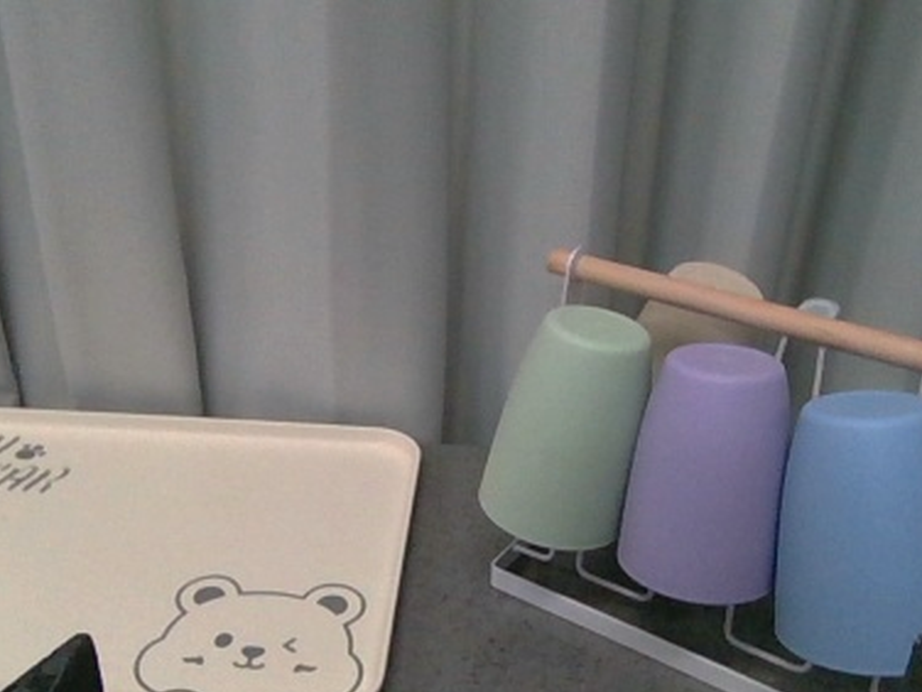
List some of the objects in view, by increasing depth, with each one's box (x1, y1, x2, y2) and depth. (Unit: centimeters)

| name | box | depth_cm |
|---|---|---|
| purple cup | [618, 344, 792, 606] | 43.2 |
| green cup | [478, 304, 652, 550] | 47.5 |
| beige cup | [638, 263, 768, 373] | 49.8 |

